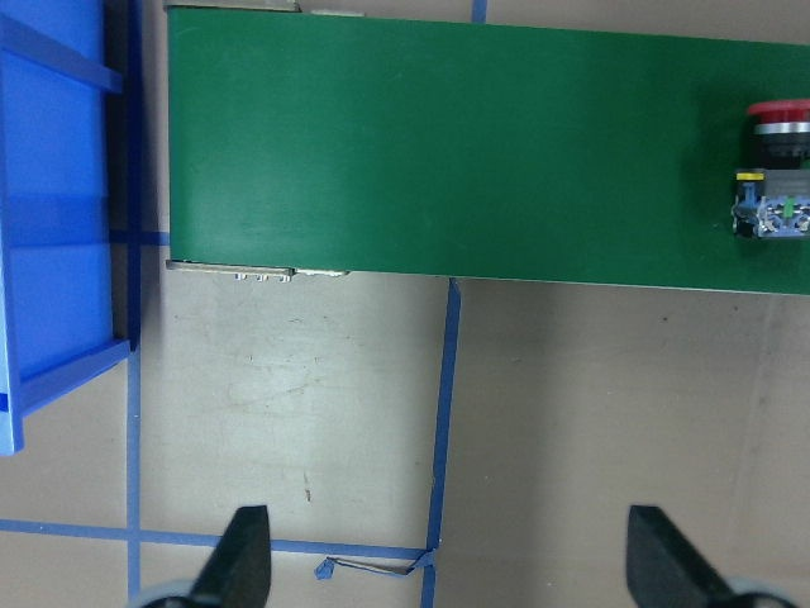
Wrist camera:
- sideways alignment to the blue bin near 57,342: 9in to the left
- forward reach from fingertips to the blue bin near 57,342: 8in
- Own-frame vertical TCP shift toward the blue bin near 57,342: up
